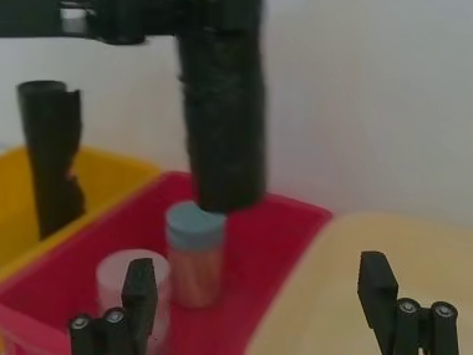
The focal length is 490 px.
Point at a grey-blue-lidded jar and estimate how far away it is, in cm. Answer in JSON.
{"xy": [193, 231], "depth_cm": 40.3}
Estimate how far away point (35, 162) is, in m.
0.456
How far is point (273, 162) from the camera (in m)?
0.535
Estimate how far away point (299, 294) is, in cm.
39.8
